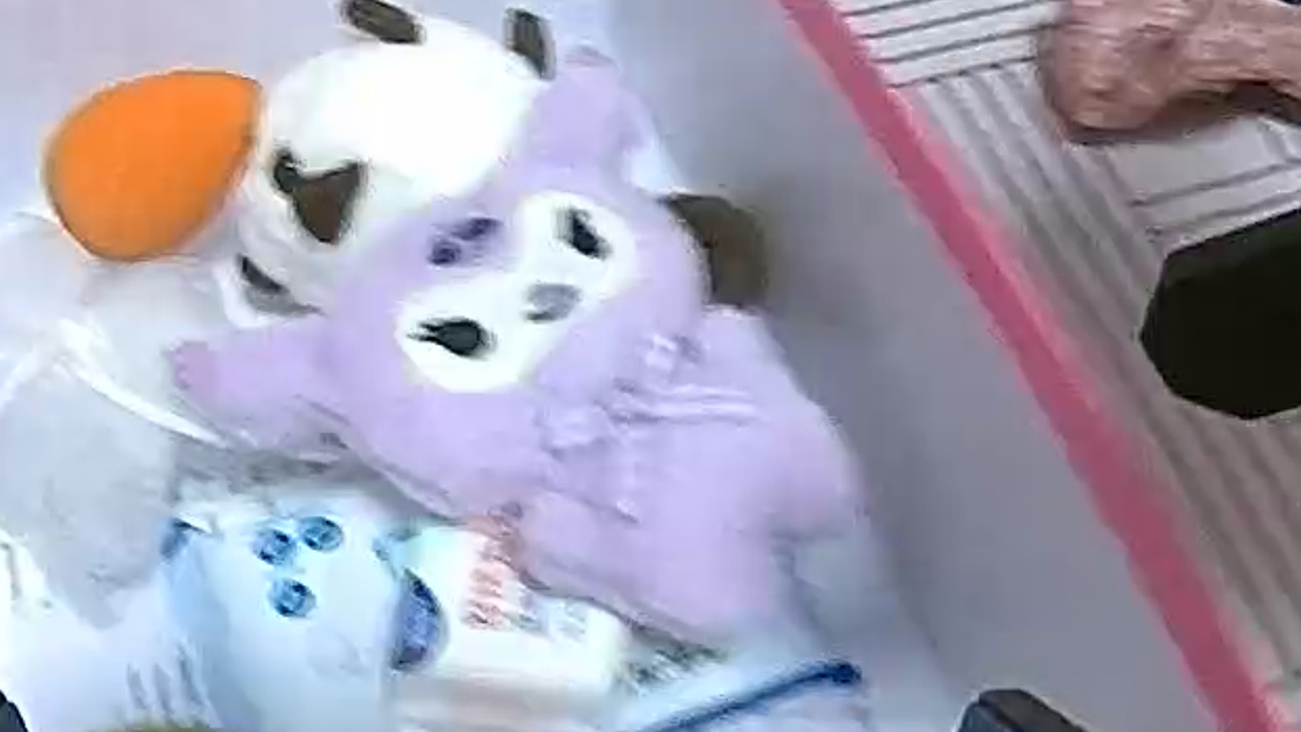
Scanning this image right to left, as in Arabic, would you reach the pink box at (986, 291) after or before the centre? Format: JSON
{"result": "before"}
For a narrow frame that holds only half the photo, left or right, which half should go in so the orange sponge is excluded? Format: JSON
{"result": "right"}
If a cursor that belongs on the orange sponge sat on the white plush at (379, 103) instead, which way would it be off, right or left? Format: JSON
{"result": "right"}
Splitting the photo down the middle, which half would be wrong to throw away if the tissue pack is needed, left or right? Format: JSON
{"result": "left"}
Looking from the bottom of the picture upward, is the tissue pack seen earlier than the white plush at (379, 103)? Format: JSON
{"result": "yes"}
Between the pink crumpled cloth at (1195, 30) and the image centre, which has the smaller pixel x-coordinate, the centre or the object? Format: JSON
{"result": "the centre"}
